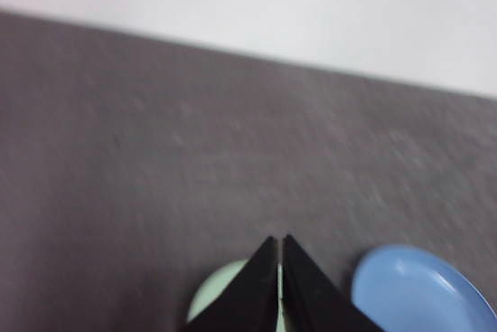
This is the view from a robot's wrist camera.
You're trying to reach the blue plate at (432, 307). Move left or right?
Right.
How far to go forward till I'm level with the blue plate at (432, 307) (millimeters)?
Approx. 294 mm.
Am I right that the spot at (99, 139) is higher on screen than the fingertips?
Yes.
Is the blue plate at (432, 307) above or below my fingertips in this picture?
Below.
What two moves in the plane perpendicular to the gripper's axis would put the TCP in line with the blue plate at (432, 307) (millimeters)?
Right by 181 mm, down by 280 mm.
